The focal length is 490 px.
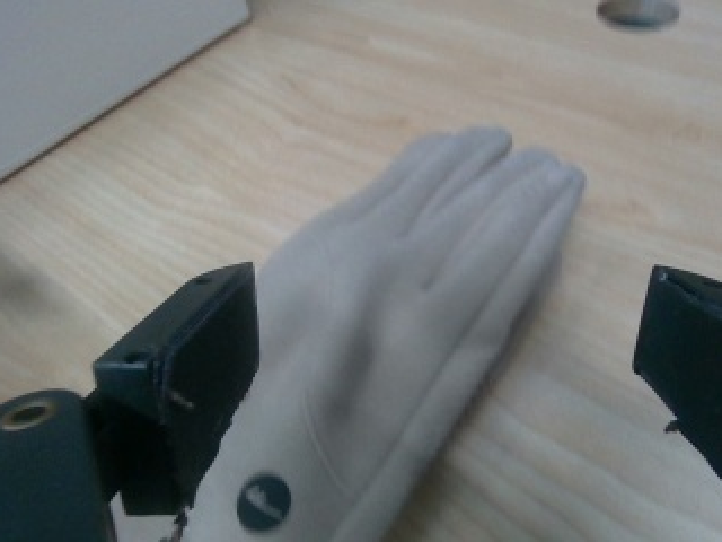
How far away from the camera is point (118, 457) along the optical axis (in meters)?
0.07

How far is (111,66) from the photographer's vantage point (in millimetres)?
304

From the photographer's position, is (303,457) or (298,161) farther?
(298,161)

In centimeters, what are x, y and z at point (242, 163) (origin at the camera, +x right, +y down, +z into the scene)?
(-6.3, -5.8, 26.8)

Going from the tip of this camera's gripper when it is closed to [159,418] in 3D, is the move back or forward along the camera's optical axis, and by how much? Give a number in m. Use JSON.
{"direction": "back", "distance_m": 0.043}

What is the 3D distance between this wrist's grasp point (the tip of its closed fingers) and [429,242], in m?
0.07

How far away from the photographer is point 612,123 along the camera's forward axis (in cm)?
24.2

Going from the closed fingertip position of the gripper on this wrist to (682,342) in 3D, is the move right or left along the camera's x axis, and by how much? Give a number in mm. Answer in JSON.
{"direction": "right", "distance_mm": 37}

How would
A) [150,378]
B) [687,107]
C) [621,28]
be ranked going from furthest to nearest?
1. [621,28]
2. [687,107]
3. [150,378]

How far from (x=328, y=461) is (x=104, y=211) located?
0.649 ft

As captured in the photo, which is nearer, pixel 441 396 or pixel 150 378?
pixel 150 378

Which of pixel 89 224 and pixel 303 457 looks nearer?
pixel 303 457

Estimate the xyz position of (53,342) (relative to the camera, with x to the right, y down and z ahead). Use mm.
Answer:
(-130, 30, 217)

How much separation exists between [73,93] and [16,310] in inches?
5.41

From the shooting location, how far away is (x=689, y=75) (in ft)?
0.84

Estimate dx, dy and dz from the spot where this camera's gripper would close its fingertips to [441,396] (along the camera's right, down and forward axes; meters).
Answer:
(0.008, 0.033, 0.041)

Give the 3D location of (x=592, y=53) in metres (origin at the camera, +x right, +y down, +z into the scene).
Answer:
(0.138, -0.130, 0.281)

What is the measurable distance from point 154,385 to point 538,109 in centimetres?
24.9

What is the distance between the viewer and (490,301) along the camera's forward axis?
162mm

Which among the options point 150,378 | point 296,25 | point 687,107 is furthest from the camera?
point 296,25

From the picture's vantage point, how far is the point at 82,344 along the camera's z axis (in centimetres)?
21.4

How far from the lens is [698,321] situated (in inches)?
2.95

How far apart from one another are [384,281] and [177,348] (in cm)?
10.0

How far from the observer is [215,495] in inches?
4.86

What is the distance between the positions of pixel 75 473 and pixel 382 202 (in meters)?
0.15

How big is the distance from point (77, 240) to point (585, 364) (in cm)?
24.0

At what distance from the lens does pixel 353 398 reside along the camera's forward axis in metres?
0.15
